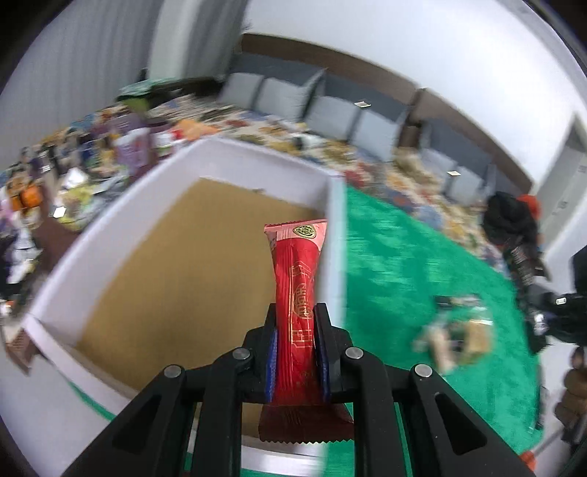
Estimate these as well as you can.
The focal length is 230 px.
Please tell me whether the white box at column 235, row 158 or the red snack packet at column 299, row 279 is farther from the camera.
The white box.
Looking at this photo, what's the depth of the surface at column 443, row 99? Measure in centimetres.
98.3 cm.
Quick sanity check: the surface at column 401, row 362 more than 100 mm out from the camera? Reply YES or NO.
YES.
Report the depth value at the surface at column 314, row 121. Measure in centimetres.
114.3 cm.
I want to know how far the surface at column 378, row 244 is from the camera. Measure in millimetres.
491 mm.
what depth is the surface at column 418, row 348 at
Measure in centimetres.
32.7 cm.
